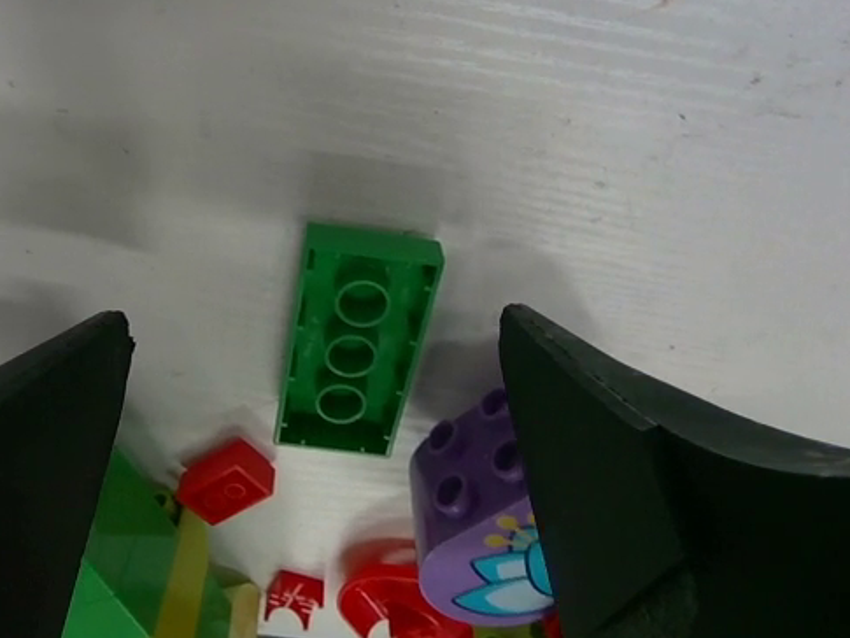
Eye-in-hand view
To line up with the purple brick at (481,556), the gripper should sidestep right.
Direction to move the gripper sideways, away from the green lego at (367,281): left.
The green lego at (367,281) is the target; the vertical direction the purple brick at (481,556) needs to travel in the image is up.
